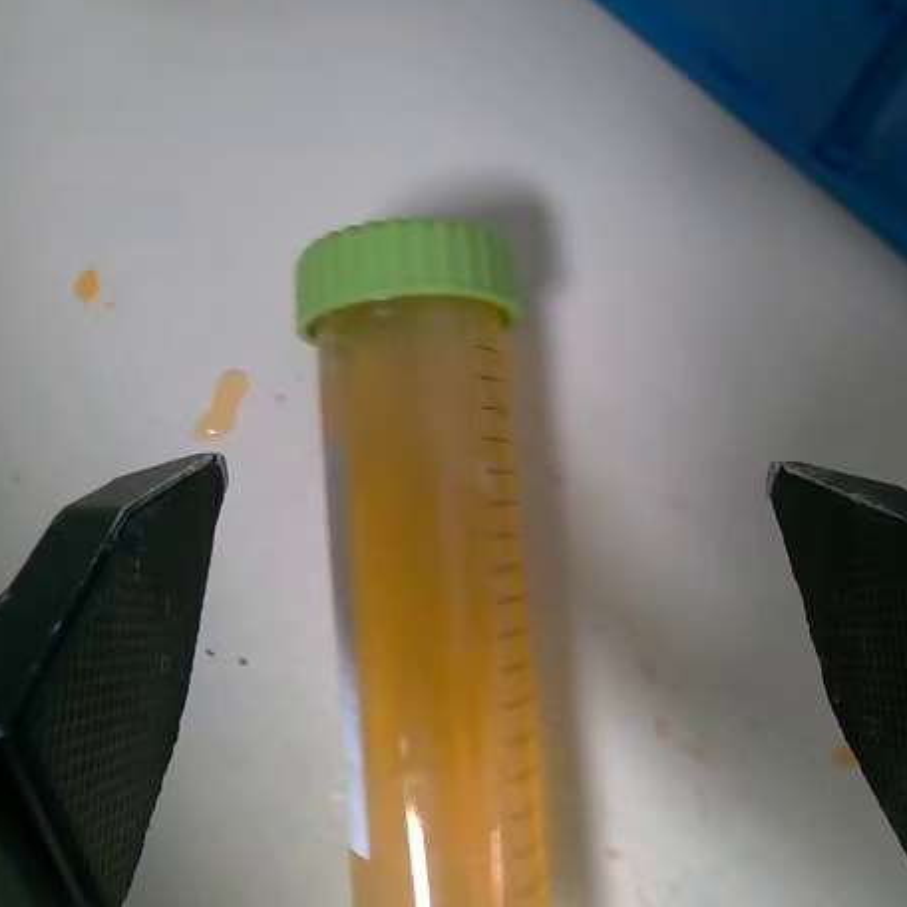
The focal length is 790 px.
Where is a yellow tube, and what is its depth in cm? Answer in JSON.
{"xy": [426, 569], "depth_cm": 11.4}
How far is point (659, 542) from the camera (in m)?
0.133
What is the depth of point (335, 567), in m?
0.124
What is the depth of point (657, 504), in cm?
13.4
